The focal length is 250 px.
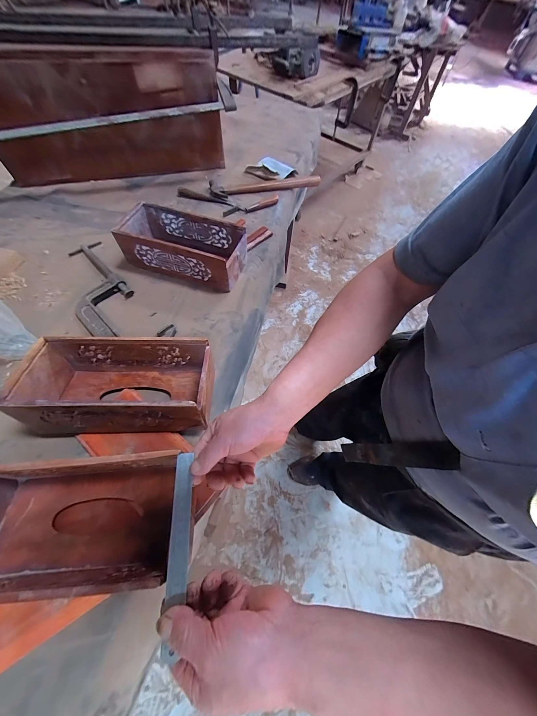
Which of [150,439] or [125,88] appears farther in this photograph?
[125,88]

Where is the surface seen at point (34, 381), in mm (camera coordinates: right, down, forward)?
(-357, 35, 387)

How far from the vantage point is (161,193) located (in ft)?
2.516

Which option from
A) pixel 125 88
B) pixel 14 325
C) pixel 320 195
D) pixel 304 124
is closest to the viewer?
pixel 14 325

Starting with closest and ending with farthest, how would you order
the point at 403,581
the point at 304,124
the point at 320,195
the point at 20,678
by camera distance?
the point at 20,678 < the point at 403,581 < the point at 304,124 < the point at 320,195

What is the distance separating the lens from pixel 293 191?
83.9 centimetres

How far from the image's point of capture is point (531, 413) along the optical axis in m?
0.165

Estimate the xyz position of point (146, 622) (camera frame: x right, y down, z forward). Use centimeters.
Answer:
(-16.4, 35.7, 34.3)

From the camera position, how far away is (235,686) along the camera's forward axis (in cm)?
18.7

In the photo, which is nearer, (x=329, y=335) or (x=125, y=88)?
(x=329, y=335)

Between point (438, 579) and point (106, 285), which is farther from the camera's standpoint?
point (438, 579)

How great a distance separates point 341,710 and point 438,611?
1191mm

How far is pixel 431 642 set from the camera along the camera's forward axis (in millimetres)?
199

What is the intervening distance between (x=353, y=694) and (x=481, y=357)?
0.268 meters

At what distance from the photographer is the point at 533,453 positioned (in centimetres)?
16.4

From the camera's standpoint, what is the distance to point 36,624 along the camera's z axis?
1.018 feet

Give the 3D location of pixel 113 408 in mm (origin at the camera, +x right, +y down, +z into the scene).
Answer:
(-209, 67, 341)

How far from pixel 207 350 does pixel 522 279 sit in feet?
1.240

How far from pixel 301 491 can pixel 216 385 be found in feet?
2.867

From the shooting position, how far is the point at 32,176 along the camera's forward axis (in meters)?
0.726

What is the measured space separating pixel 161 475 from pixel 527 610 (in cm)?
147.1

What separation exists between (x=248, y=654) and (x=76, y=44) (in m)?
1.116

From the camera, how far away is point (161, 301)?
22.20 inches
